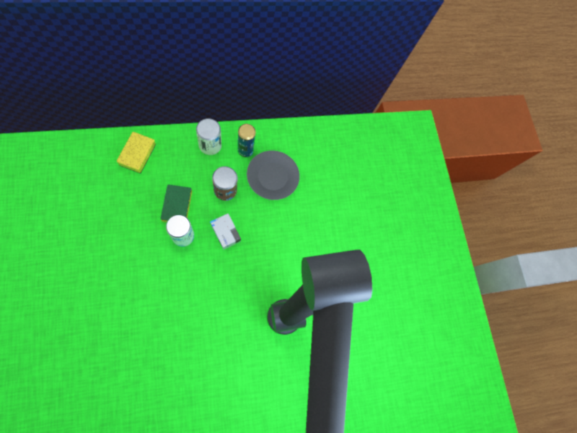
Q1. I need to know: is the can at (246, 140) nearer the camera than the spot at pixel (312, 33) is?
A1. Yes.

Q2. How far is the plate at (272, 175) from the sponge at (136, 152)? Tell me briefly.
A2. Approximately 0.43 m.

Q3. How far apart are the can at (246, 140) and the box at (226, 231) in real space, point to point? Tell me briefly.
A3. Close to 0.28 m.

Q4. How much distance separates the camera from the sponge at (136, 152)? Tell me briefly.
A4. About 1.21 m.

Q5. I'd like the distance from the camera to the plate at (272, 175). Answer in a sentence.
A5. I'd say 1.29 m.

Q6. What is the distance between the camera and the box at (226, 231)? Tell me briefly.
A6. Looks like 1.18 m.

